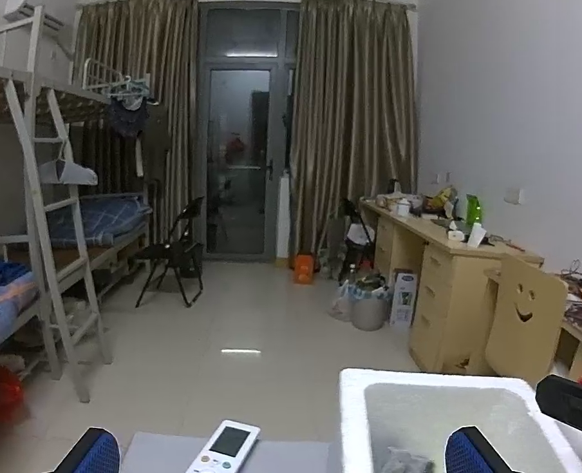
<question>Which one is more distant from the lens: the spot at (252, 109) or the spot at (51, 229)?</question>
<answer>the spot at (252, 109)</answer>
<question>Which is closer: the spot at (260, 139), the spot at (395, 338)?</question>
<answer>the spot at (395, 338)</answer>
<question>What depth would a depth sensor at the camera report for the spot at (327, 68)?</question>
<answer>3.51 meters</answer>
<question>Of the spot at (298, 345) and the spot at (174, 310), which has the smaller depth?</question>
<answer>the spot at (298, 345)</answer>
